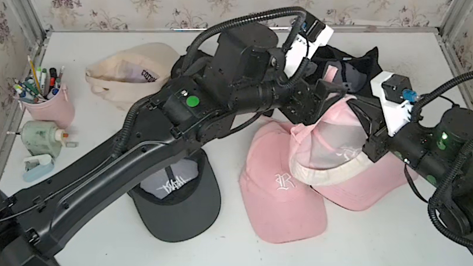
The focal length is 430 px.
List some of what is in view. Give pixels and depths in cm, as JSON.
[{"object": "pink pen cup", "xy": [42, 93], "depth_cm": 99.0}, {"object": "green tape dispenser", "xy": [42, 138], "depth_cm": 92.5}]
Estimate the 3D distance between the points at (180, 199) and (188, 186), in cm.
3.1
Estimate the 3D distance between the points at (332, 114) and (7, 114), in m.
0.845
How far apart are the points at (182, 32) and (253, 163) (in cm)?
52.1
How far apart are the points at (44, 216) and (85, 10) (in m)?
0.894
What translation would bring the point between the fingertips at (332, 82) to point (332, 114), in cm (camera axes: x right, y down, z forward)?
1.9, 5.8, 7.8
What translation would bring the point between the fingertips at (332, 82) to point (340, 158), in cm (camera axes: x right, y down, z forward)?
4.8, 14.6, 13.6
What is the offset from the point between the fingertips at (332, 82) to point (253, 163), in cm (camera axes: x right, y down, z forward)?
-10.9, 17.7, 24.2
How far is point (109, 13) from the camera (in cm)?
122.9
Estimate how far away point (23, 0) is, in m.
1.153
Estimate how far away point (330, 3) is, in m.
1.243
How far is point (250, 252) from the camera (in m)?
0.853
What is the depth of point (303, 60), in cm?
66.7
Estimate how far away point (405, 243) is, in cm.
86.2
